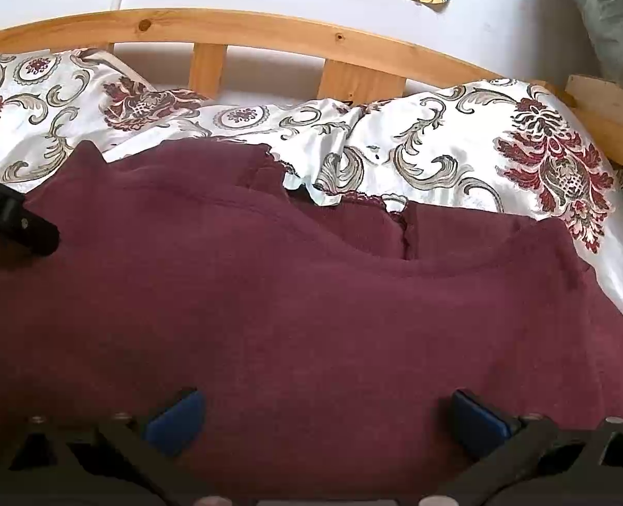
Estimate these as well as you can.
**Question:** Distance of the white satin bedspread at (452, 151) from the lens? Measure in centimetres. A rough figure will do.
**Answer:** 35

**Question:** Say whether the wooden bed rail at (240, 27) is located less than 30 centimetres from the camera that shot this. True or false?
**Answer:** false

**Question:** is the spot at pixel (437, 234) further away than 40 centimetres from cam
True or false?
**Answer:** false

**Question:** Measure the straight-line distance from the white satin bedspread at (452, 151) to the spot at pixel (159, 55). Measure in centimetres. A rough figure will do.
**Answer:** 45

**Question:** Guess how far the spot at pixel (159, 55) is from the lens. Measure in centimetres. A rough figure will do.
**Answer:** 50

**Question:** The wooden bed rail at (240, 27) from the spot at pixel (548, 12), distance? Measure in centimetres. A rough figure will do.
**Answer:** 53

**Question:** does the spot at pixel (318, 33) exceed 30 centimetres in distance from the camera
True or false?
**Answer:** true

